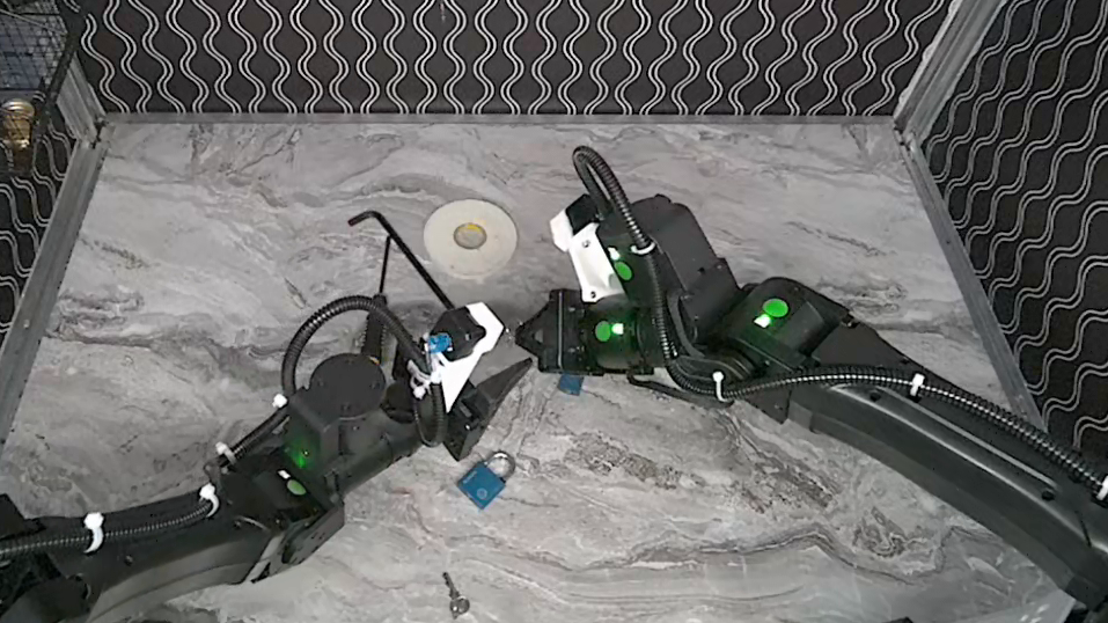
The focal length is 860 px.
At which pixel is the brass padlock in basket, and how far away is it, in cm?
(16, 111), 82.3 cm
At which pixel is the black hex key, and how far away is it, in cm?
(372, 214), 111.7 cm
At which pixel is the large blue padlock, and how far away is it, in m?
(486, 479), 0.889 m
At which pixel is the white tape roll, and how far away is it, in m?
(471, 240), 1.088 m
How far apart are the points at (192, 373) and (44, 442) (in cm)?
16.6
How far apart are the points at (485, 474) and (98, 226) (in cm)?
59.8
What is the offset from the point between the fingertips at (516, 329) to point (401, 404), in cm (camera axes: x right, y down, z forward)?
-9.9, 5.1, -7.5
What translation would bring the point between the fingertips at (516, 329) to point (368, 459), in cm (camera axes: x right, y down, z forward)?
-12.3, 8.9, -9.5
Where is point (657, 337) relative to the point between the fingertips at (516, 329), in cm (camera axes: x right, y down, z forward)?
8.4, -1.9, -17.9
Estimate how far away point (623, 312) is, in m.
0.654
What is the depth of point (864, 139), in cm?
120.5
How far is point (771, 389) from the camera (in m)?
0.531
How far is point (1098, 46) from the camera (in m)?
0.897
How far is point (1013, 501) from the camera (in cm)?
45.5
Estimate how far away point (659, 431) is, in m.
0.933
